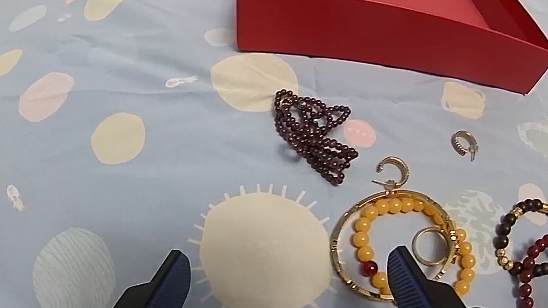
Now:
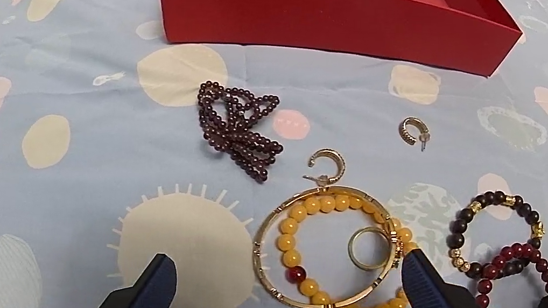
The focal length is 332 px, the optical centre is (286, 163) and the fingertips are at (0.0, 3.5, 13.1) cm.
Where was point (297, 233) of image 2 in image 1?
[369, 231]
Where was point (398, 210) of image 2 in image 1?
[453, 213]
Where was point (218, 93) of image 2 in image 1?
[294, 101]
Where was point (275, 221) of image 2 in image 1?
[350, 220]
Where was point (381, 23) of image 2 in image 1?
[436, 43]
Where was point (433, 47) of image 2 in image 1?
[477, 66]
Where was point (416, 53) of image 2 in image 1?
[463, 70]
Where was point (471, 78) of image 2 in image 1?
[511, 95]
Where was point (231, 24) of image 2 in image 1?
[299, 37]
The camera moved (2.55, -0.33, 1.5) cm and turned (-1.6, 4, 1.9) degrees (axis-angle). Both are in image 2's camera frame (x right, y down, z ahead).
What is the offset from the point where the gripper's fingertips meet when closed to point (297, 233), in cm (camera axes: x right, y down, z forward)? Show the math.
Match in image 1: (369, 231)
Lens distortion: too large to triangulate
Depth by eye ≈ 14.5 cm
Right of the camera = (x - centre x) · depth / focal length = (297 - 286) · 14.5 / 332 = 0.5 cm
Down from the camera = (y - centre y) · depth / focal length = (233 - 163) · 14.5 / 332 = 3.1 cm
Offset = (right, down, depth) - fingertips = (0.5, 3.1, 14.5) - (0.0, 3.5, 13.1) = (0.5, -0.4, 1.4) cm
Between the fingers? maybe
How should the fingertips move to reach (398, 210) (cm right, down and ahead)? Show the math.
Match in image 1: (453, 213)
Lens distortion: too large to triangulate
Depth by eye ≈ 15.6 cm
Right of the camera ≈ 5.5 cm
Down from the camera ≈ 2.4 cm
Offset = (right, down, depth) - fingertips = (5.5, 2.4, 15.6) - (0.0, 3.5, 13.1) = (5.5, -1.1, 2.5) cm
Between the fingers? no
